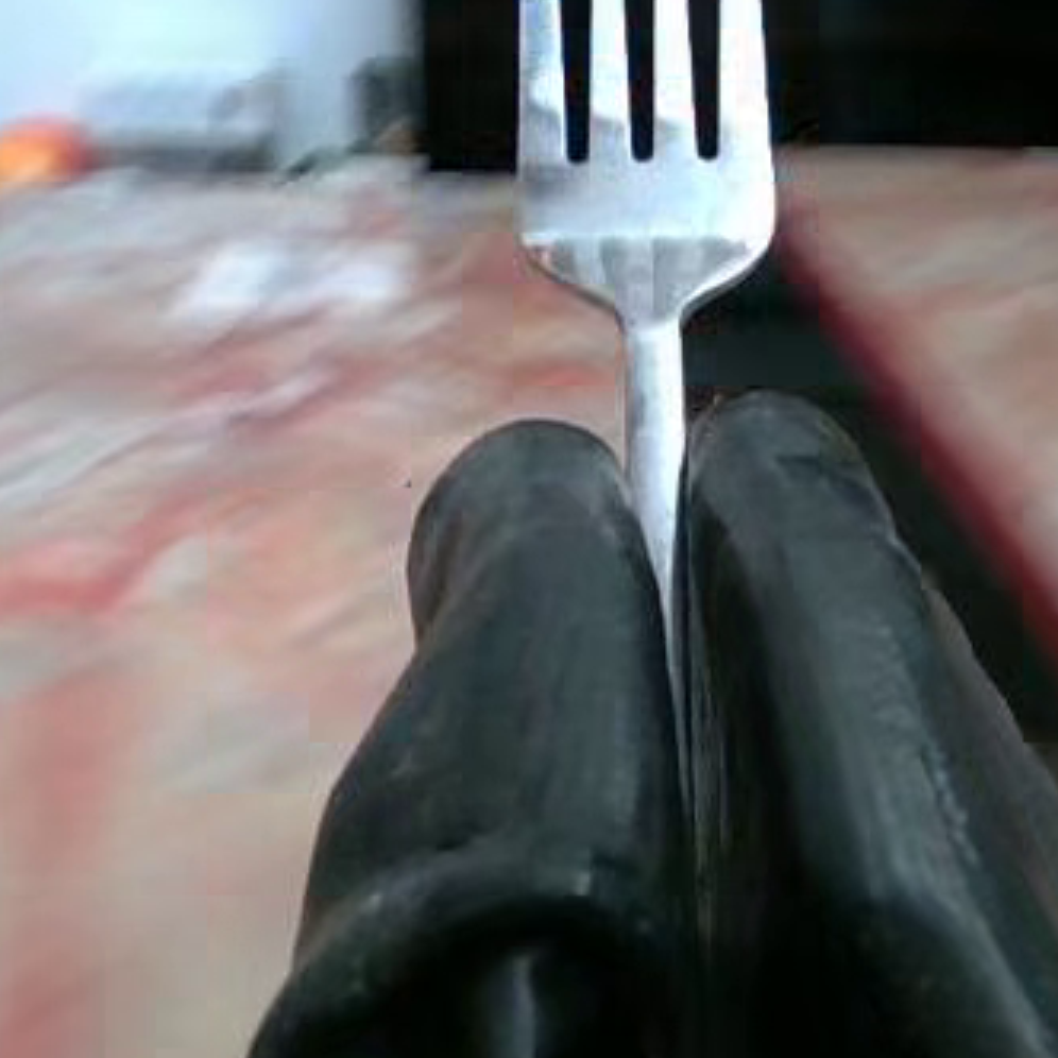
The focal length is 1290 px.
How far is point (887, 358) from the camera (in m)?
0.57
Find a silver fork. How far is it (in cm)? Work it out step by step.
Pixel: (654, 234)
Endpoints: (527, 246), (766, 246)
Apparent size = 766 - 527 = 239 px
Physical size ~ 2.1 cm
Distance from the camera = focal length * physical size / apparent size = 1290 * 2.1 / 239 = 11.3 cm
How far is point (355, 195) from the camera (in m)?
0.89
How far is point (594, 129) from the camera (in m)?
0.12
